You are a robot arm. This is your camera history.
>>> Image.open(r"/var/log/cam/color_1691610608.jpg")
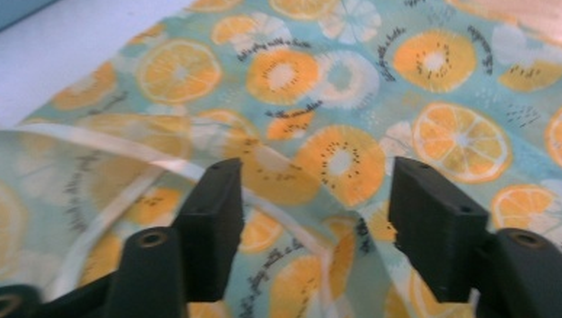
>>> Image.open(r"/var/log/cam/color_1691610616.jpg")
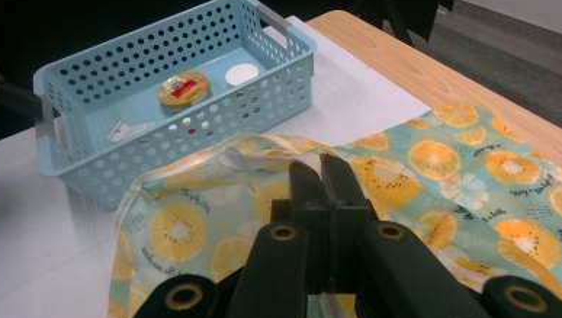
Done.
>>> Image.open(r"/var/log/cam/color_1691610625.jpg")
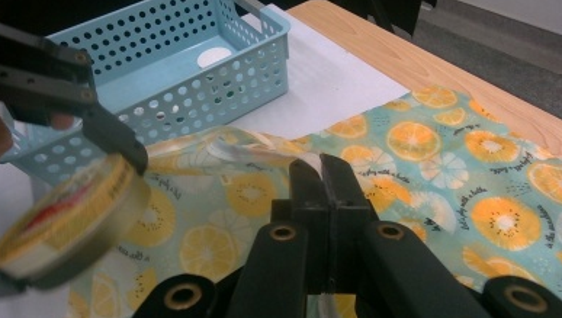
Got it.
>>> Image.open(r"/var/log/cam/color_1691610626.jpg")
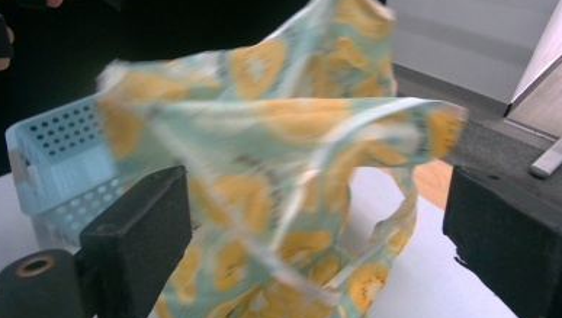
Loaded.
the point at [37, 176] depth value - 42.1 centimetres.
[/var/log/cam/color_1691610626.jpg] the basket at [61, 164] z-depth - 50.3 centimetres.
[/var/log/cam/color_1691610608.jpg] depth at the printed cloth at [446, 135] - 17.6 centimetres.
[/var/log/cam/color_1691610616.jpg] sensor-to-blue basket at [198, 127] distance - 32.6 centimetres.
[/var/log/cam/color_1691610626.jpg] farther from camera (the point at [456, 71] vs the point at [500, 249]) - The point at [456, 71].
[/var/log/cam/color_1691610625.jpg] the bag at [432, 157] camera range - 29.7 centimetres.
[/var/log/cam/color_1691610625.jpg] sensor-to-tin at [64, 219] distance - 13.0 centimetres.
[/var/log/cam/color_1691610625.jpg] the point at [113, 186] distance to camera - 14.5 centimetres.
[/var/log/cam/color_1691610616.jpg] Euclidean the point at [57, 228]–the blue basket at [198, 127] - 19.2 centimetres.
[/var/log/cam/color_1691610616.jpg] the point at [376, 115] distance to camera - 37.8 centimetres.
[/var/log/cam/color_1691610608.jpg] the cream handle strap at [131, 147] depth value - 18.7 centimetres.
